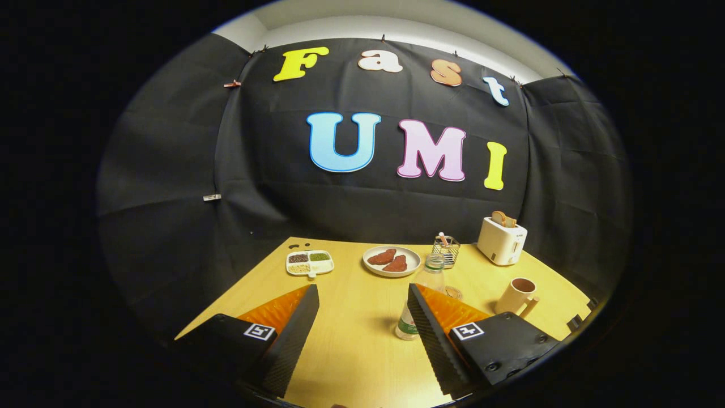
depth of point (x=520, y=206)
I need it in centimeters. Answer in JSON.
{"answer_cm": 88.4}
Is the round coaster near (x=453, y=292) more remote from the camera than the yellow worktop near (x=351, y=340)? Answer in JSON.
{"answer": true}
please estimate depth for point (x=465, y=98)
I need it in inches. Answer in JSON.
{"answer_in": 28.0}
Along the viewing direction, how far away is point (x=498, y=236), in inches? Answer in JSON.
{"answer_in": 22.8}
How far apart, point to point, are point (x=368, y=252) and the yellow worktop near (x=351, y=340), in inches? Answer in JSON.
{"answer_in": 15.9}
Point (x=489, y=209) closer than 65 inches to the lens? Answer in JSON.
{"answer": true}
